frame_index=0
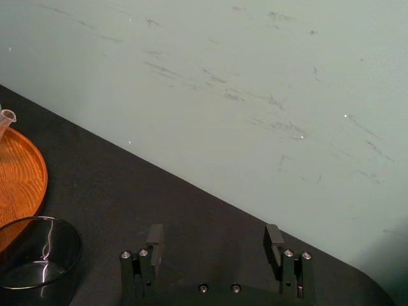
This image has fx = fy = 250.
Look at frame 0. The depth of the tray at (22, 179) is 31.4 centimeters.
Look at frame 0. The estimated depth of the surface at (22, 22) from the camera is 45.1 centimeters.
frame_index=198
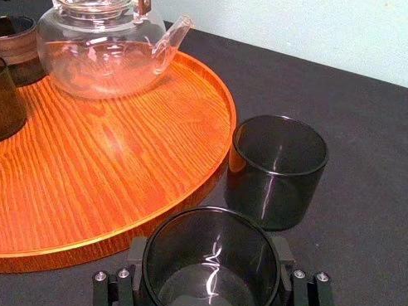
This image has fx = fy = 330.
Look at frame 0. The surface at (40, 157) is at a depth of 34.5 centimeters.
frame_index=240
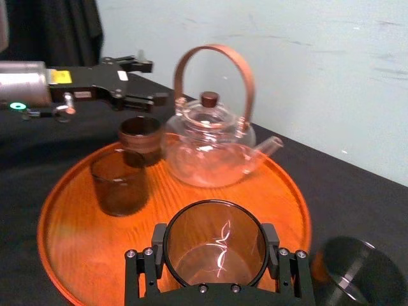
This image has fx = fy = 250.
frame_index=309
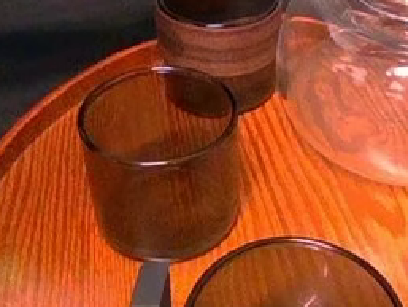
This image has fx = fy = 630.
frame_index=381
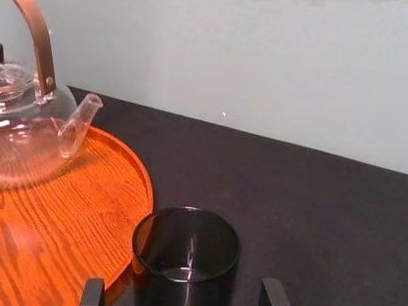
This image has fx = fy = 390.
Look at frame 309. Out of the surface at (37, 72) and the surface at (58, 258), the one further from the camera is the surface at (37, 72).
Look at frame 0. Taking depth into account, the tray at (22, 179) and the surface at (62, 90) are 22.7 centimeters apart.
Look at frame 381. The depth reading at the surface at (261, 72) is 46.5 centimeters.
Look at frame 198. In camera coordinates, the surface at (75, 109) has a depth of 34.3 centimeters.
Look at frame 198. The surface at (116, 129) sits 32.0 centimeters from the camera.
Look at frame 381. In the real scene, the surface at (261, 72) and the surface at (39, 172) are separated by 27.3 centimeters, point to point.
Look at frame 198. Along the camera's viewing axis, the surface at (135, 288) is 15.1 centimeters out.
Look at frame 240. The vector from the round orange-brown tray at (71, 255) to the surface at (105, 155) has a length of 13.0 centimeters.
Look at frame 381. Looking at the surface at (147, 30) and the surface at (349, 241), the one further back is the surface at (147, 30).
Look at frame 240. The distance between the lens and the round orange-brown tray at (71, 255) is 26.7 centimeters.
